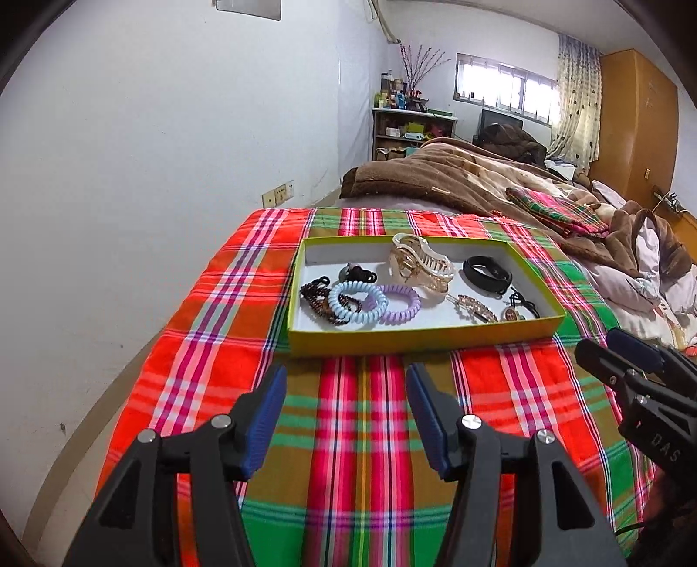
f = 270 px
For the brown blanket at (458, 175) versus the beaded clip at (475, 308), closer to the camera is the beaded clip.
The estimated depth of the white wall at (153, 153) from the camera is 21.9 inches.
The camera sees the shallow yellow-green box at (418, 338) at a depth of 8.1 inches.
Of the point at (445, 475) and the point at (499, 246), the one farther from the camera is the point at (499, 246).
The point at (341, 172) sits 68.6 inches from the camera.
